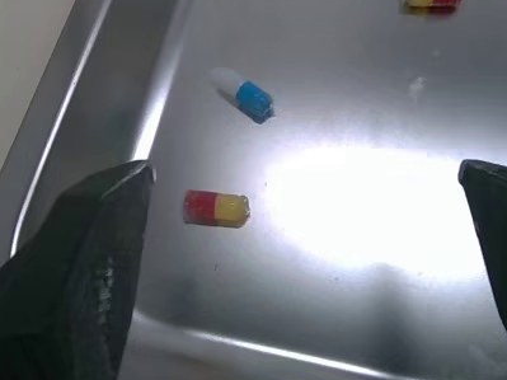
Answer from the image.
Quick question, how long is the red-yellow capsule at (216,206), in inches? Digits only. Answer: 0.8
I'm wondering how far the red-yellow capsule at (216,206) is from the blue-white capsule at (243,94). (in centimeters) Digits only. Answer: 3.9
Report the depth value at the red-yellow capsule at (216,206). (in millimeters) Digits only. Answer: 152
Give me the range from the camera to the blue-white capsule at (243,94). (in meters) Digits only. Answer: 0.167
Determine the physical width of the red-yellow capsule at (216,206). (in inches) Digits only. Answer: 0.4
